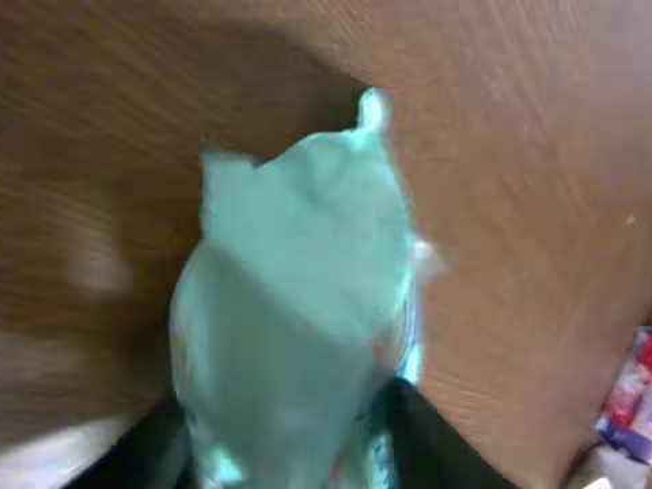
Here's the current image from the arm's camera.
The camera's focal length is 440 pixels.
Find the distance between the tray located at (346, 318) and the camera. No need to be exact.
I don't see any tray in this image.

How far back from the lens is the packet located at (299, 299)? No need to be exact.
Approximately 3 inches.

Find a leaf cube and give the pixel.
This image doesn't seem to have a leaf cube in it.

